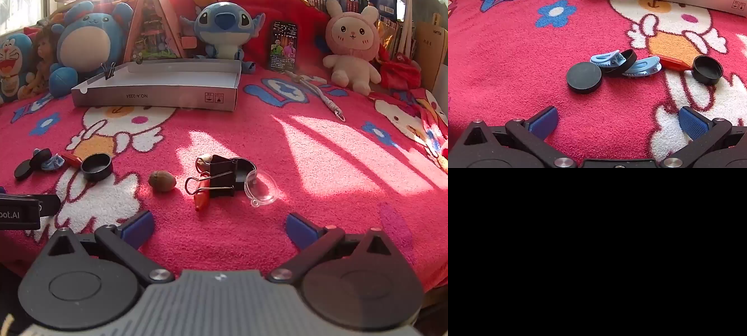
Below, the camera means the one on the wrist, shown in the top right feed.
Would the black disc at (584, 77) make it through a 6cm-wide passage? Answer yes or no.
Yes.

What is the depth value of the black disc at (584, 77)? I need it in centimeters.
16.4cm.

Can you tell how far the red stick at (672, 62) is from the camera? I need it in centimeters.
17.5cm.

